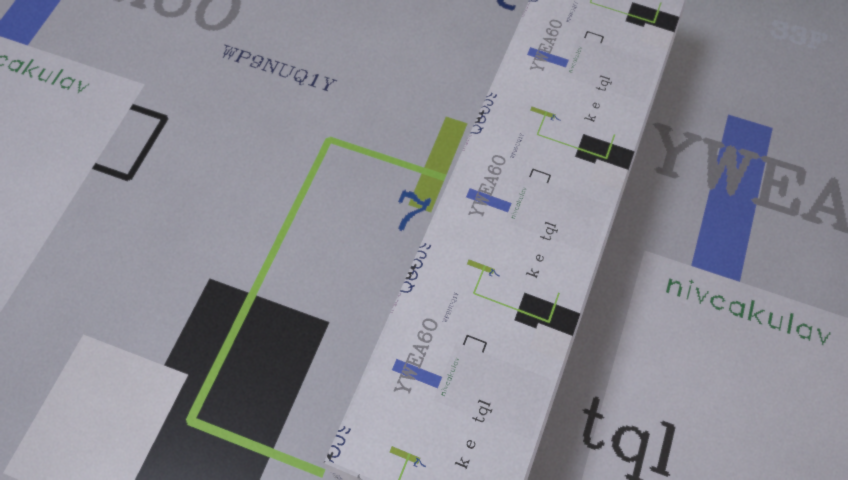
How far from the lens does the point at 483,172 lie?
20.6cm

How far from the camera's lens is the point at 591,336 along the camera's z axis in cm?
23.1

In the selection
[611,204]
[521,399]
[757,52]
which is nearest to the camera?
[521,399]

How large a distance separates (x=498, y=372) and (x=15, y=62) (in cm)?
20.7

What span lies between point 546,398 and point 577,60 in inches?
3.95

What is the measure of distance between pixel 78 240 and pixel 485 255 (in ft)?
0.44

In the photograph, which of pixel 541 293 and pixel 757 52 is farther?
pixel 757 52

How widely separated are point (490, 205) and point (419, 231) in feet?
0.15

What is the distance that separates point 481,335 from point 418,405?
2.3cm

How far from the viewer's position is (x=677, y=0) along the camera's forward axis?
0.23 metres

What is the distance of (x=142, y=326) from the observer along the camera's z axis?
0.756 ft

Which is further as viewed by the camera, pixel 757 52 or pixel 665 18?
pixel 757 52

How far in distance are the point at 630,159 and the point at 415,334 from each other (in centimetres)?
7.7

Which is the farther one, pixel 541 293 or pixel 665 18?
pixel 665 18

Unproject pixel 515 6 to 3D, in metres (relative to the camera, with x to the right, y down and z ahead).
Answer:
(0.034, -0.087, 0.283)

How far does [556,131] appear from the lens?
212 millimetres

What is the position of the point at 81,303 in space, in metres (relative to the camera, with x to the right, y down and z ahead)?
(-0.105, 0.019, 0.233)

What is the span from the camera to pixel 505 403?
181 millimetres

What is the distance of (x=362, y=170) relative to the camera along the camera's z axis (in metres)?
0.25

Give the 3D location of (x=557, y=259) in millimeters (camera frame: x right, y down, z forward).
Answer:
(34, 5, 196)

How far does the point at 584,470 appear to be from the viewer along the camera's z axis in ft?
0.70

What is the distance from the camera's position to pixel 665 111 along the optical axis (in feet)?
0.87

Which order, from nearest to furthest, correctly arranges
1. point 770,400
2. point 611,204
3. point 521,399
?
1. point 521,399
2. point 611,204
3. point 770,400
